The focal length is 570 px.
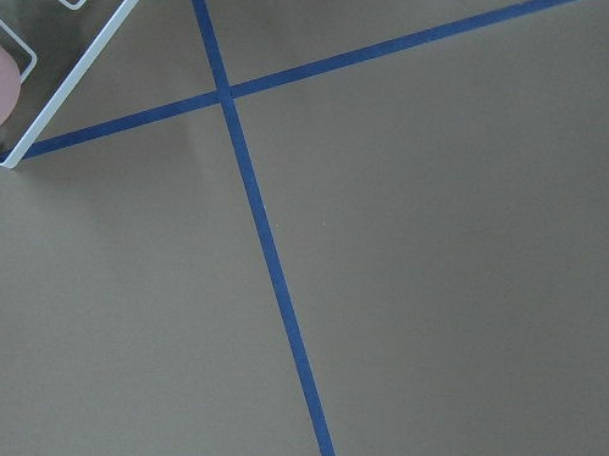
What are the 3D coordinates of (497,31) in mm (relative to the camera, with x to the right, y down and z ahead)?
(146, -149, 437)

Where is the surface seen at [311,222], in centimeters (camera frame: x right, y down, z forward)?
(0.6, -0.4, 42.7)

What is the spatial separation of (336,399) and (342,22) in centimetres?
28.4

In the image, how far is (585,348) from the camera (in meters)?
0.418

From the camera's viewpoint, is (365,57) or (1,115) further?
(365,57)

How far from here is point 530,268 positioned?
0.423 meters

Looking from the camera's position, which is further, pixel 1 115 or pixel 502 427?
pixel 502 427

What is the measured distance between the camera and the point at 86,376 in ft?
1.379

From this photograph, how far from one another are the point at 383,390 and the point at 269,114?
22.5 centimetres

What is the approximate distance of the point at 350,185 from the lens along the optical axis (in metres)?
0.429

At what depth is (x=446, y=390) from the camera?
0.417m

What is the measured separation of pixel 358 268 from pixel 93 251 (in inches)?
7.84

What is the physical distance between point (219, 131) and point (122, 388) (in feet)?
0.676

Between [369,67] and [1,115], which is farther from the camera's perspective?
[369,67]

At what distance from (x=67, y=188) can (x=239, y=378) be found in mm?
193

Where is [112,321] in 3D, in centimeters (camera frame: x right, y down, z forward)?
(-14.3, 7.0, 42.3)

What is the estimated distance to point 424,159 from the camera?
430mm

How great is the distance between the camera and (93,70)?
17.26 inches

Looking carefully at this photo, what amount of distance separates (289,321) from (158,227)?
0.122 m

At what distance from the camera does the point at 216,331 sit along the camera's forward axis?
42.2cm

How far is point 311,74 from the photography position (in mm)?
436
